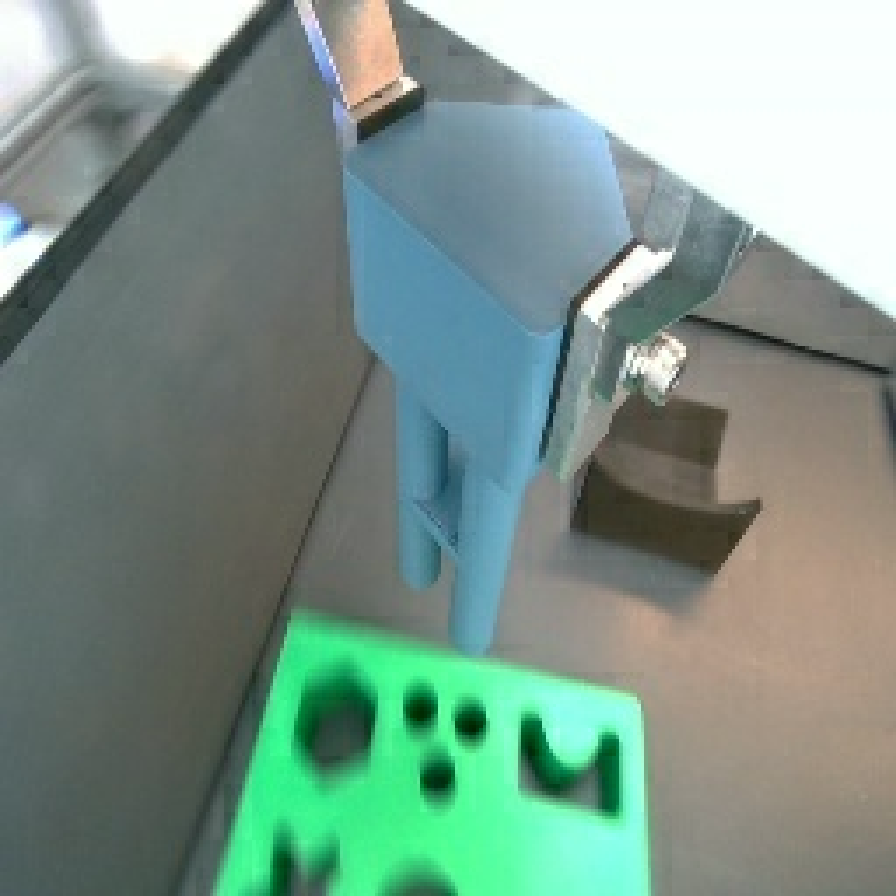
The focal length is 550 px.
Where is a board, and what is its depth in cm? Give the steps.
Location: (579, 841)
Opposite edges: (253, 754), (642, 754)
Apparent size = 642 − 253 = 389 px
Actual size ≈ 23.3 cm
Distance = focal length × actual size / apparent size = 550 × 23.3 / 389 = 32.9 cm
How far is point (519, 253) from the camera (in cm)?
12.3
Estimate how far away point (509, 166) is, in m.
0.141
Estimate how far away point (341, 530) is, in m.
0.453
